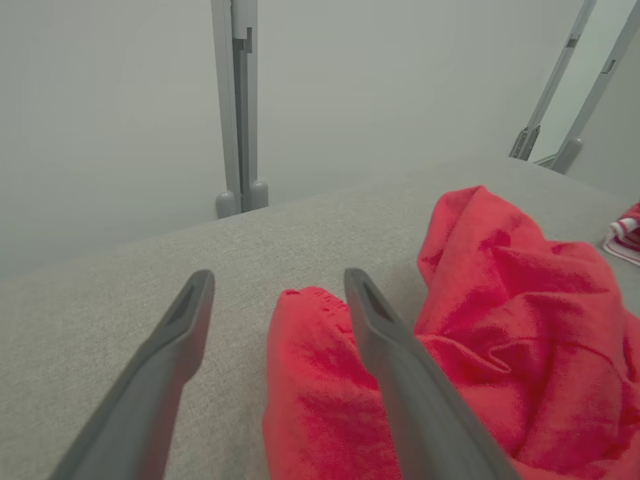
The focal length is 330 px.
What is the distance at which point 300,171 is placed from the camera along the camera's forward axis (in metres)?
0.69

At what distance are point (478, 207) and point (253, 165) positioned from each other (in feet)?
1.60

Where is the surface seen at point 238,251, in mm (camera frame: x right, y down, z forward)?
(-70, 9, 275)

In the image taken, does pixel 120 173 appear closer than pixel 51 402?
No

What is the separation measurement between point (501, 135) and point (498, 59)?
0.841 feet

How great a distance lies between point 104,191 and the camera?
1.532 ft

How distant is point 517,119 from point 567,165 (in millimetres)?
201

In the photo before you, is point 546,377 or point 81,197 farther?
point 81,197

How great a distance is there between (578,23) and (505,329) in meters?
1.18

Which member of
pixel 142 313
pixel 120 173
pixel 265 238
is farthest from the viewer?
pixel 120 173

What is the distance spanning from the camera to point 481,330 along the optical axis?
13.7 cm

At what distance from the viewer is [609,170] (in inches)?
37.48

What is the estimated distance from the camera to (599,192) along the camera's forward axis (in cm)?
47.3

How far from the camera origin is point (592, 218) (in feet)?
1.29

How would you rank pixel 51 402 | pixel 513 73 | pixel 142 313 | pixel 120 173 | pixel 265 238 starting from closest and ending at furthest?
pixel 51 402 < pixel 142 313 < pixel 265 238 < pixel 120 173 < pixel 513 73

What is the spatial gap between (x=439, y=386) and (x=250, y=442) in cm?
12.3

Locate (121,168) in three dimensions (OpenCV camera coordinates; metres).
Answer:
(-0.299, -0.109, 0.465)

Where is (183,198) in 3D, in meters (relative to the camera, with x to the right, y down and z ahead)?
(-0.240, -0.073, 0.555)

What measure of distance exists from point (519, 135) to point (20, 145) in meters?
1.25

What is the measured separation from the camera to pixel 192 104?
0.48 m

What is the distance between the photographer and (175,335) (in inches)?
2.88

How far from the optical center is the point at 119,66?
40.1cm

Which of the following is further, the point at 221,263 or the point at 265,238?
the point at 265,238
